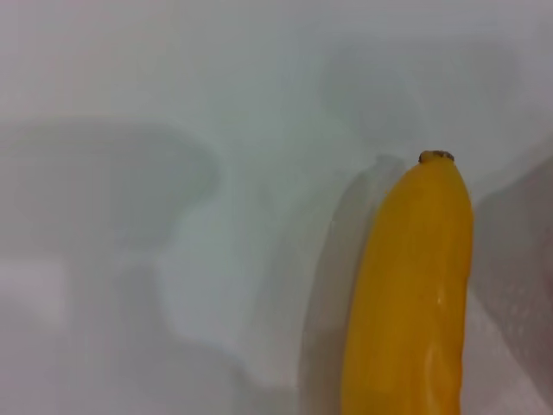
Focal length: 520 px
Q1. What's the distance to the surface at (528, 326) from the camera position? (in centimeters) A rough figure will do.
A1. 25cm

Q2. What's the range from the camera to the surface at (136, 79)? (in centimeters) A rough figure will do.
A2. 22cm

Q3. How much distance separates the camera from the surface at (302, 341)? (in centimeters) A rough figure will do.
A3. 22cm

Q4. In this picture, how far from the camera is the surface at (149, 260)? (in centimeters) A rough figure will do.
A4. 21cm

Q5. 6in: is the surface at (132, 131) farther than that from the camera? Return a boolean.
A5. True

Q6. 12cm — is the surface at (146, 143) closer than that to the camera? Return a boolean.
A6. False

